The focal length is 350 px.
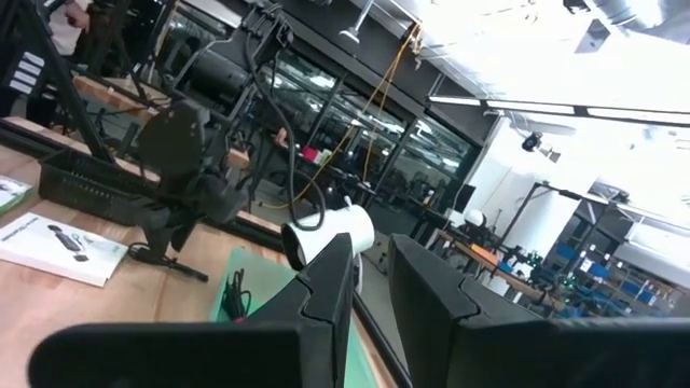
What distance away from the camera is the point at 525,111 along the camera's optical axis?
4103 mm

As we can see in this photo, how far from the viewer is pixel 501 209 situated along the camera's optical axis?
15.180ft

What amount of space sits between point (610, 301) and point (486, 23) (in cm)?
327.5

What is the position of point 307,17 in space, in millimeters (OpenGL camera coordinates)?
(-417, 2047, -4108)

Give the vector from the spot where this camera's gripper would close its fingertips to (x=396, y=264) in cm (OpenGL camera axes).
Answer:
(0.4, -0.1, 1.4)

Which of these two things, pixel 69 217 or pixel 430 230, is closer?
pixel 69 217

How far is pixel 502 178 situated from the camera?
15.397 ft

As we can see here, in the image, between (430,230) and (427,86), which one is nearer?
(430,230)

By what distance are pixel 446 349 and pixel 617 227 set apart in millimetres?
5399

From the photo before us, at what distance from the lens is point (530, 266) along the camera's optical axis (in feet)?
10.610

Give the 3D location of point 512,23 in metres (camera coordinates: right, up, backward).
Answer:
(1.522, 1.518, -3.129)

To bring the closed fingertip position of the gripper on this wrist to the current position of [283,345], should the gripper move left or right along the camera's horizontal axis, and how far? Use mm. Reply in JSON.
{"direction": "left", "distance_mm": 16}

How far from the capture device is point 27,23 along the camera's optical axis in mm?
555

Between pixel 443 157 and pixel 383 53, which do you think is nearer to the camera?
pixel 383 53

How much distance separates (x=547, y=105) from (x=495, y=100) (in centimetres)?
71.4

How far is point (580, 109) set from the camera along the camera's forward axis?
11.380ft

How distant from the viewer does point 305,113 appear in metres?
4.314

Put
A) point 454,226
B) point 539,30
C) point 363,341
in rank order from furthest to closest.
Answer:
point 454,226, point 539,30, point 363,341

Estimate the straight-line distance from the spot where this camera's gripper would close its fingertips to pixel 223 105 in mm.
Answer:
361

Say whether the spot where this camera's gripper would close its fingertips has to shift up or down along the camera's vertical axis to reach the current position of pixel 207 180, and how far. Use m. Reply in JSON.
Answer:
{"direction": "up", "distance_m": 0.032}

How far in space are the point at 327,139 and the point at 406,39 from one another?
63.74 inches

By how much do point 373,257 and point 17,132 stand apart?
3.759 meters

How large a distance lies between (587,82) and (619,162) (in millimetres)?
1542

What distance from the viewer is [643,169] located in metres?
4.049

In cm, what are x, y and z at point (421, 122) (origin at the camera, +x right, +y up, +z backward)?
(103.3, 93.0, -468.0)

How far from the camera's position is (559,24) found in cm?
284.4

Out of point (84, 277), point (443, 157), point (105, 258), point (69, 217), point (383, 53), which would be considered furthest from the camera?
point (443, 157)
